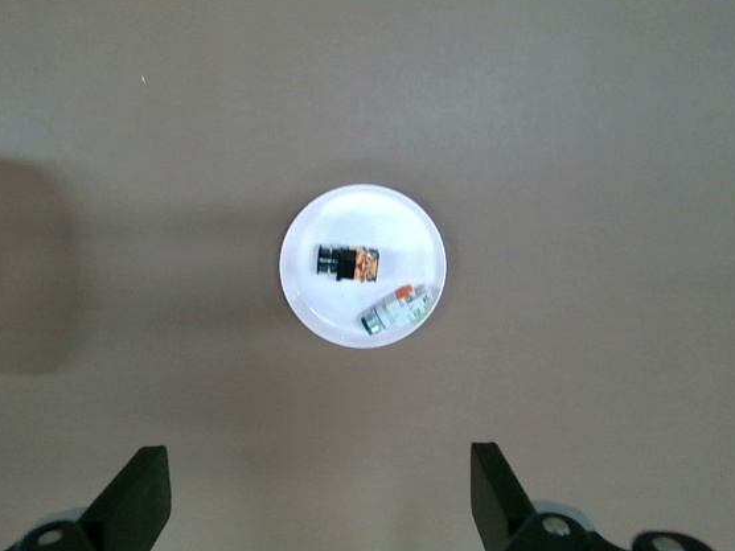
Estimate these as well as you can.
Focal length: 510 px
distance from camera to the spot at (528, 377), in cm?
61.8 centimeters
What's the distance to the spot at (649, 305) from the camera position, in cm?
59.8 centimeters
Depth reading at the spot at (123, 432), in cm?
63.3 centimeters
What distance is the spot at (124, 538) from the camera at, in cm?
12.0 centimeters
